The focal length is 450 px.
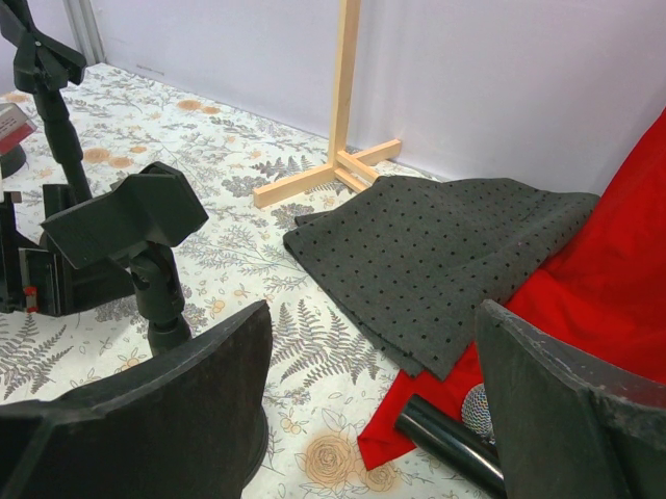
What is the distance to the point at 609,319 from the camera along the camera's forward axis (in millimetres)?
423

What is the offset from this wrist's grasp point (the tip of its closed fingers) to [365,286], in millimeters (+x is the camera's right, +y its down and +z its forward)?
(24, 21, 345)

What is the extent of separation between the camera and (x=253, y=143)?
2.379ft

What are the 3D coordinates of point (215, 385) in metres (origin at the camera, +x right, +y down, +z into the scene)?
(-0.025, 0.029, 0.100)

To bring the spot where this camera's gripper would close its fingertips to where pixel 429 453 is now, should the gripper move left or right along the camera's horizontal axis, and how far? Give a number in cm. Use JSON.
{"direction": "right", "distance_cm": 6.4}

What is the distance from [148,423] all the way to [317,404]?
345 millimetres

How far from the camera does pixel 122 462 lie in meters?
0.07

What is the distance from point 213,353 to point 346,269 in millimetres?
413

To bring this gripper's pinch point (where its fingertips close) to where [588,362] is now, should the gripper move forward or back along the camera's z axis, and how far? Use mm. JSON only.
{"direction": "back", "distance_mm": 62}

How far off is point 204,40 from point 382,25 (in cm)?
32.7

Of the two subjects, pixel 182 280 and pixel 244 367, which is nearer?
pixel 244 367

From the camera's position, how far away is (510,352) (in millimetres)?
106

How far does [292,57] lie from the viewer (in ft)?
2.39

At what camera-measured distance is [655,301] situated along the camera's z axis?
379 millimetres

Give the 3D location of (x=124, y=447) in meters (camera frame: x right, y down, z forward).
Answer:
(-0.029, 0.028, 0.066)

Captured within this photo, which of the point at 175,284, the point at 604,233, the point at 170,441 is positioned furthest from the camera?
the point at 604,233

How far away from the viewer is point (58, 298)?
0.35m

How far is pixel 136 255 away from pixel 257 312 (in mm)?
121

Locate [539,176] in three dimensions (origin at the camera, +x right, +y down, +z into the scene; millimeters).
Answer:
(312, -111, 653)

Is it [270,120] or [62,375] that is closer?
[62,375]

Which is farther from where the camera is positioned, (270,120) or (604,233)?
(270,120)

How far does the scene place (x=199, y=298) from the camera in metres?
0.48

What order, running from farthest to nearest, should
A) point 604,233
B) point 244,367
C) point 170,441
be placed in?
point 604,233
point 244,367
point 170,441

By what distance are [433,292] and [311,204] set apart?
229mm

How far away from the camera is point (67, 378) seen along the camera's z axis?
1.321 ft

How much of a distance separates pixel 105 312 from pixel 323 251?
229 mm

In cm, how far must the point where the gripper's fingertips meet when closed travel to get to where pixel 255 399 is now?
4.6
